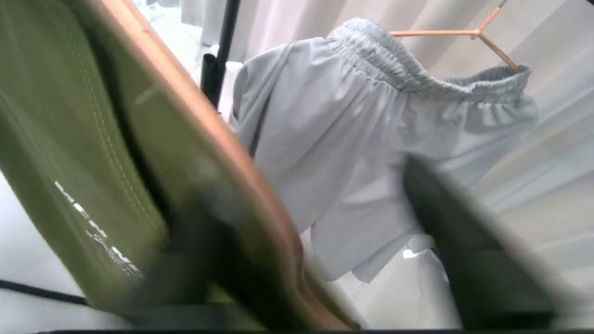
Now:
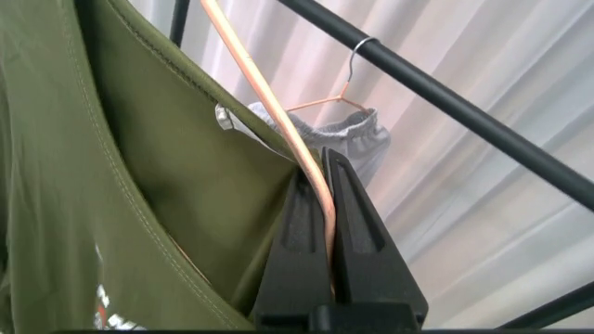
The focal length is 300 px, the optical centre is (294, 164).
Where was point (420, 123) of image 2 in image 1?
[533, 65]
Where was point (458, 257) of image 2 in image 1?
[540, 227]
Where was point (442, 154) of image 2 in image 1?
[554, 107]
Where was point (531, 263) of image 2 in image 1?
out of view
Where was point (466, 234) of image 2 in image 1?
[559, 204]
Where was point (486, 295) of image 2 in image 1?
[565, 271]
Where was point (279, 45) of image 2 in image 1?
out of view
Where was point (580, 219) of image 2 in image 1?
out of view
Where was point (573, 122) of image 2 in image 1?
out of view
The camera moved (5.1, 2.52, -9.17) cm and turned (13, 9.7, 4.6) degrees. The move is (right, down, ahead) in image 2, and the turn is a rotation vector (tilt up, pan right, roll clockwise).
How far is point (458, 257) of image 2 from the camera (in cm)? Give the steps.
Match in image 1: (540, 227)
Lens distortion: too large to triangulate
Estimated depth: about 116.4 cm
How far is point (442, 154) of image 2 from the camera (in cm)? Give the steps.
Match in image 1: (554, 107)
Lens distortion: too large to triangulate
Estimated depth: about 104.5 cm
